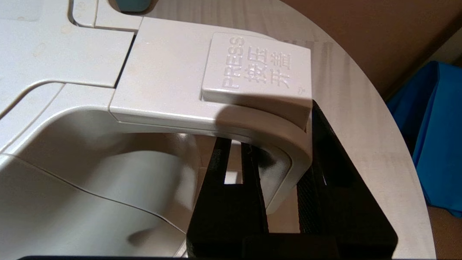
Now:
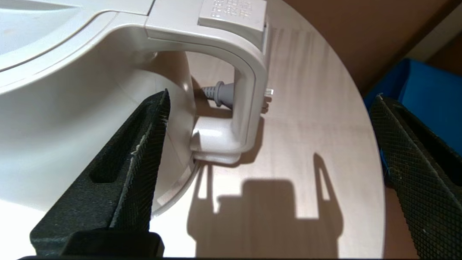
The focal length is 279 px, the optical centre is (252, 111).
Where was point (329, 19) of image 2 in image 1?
[344, 23]
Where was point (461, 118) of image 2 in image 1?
out of view
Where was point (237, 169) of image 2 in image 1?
hidden
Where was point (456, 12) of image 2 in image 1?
out of view
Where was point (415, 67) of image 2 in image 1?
[444, 70]
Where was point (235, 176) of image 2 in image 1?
hidden
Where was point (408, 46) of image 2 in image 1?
[433, 46]
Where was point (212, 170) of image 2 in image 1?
hidden
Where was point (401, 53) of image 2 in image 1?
[425, 54]
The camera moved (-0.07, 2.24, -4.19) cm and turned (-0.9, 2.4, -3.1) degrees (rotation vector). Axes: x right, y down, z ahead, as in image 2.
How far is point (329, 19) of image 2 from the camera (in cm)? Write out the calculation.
Match in image 1: (344, 23)
Lens distortion: small
With the camera's turn undone = (344, 23) rotated by (0.9, -2.4, 3.1) degrees = (336, 24)
Disparity in x = 336 - 329 = 7 px, too small to triangulate
Depth ≈ 50.2 cm
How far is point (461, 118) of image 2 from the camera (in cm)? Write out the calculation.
Match in image 1: out of view, so can't triangulate
Depth ≈ 49.2 cm
